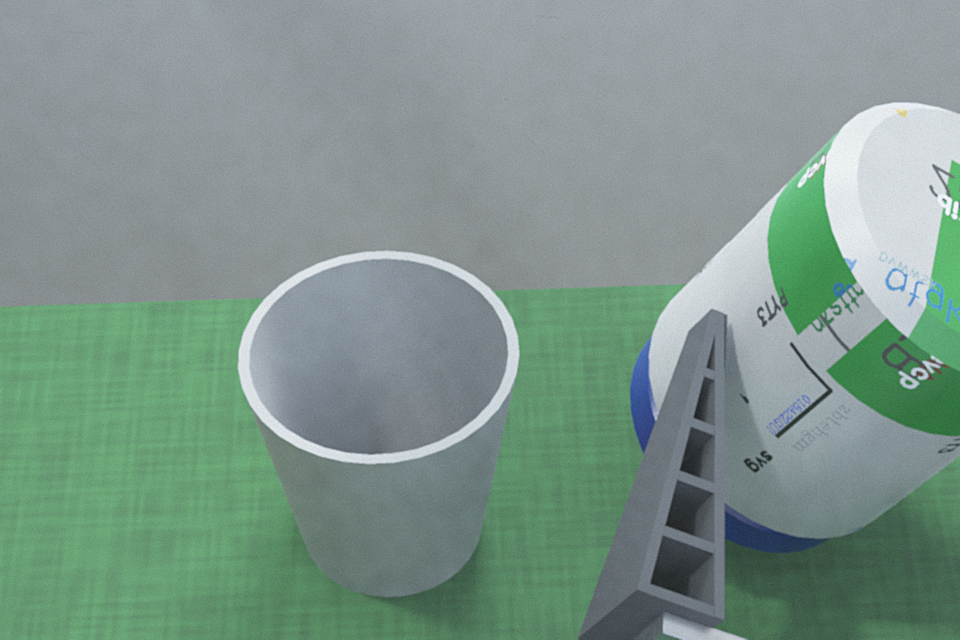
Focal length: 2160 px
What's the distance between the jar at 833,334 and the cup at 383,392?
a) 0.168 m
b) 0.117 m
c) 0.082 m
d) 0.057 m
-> a
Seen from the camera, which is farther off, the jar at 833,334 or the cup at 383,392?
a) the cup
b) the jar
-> a
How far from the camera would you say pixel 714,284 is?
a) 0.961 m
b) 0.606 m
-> b
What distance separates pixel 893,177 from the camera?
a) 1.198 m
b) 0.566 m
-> b
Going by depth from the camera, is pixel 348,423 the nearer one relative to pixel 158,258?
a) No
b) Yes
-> b
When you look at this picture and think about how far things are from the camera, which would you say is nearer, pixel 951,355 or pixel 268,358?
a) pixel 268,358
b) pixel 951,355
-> b
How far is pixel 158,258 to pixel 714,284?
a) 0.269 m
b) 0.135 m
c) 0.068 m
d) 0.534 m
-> d
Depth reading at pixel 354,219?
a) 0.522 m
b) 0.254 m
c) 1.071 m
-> c
